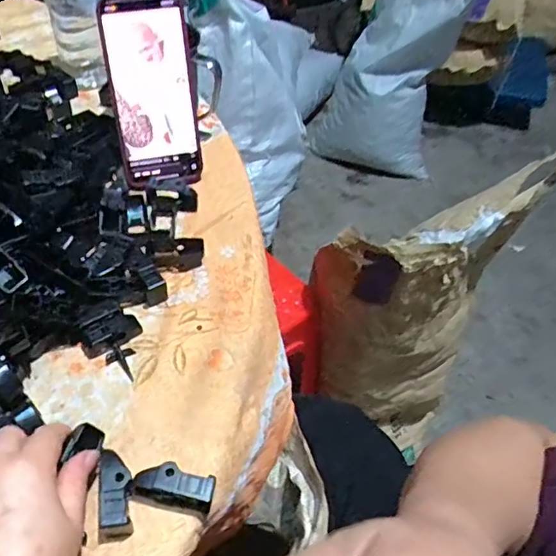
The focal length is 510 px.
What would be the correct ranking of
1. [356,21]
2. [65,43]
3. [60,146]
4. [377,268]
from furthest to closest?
[356,21] → [377,268] → [65,43] → [60,146]

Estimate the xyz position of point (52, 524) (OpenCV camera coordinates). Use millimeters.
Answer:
(-111, 122, 228)

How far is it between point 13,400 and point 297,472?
1.041ft

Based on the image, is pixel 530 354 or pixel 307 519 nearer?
pixel 307 519

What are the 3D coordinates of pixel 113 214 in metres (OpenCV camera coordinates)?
(-0.141, -0.054, 0.430)

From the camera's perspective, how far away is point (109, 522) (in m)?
0.271

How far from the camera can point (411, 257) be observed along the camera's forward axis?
0.662m

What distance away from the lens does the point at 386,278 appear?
2.235 feet

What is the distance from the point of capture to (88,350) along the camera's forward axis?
1.205ft

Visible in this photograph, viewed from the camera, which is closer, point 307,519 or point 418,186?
point 307,519

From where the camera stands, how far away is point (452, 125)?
4.690 ft

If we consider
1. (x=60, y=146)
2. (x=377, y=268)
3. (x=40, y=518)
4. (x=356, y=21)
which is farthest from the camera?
(x=356, y=21)

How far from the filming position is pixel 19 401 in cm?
30.9

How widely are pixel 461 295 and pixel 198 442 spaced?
58.6 cm

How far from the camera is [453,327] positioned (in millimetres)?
870

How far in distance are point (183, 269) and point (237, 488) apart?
18.3 centimetres

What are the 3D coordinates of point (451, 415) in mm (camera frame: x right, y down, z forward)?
(368, 302, 1139)

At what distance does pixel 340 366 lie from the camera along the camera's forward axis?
83.7 centimetres

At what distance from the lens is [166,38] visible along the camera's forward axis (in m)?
0.462

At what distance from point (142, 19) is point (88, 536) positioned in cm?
41.4

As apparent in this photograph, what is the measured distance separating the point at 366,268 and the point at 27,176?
0.429 meters

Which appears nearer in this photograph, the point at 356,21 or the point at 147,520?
the point at 147,520

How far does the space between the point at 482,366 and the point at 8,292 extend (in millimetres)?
1040
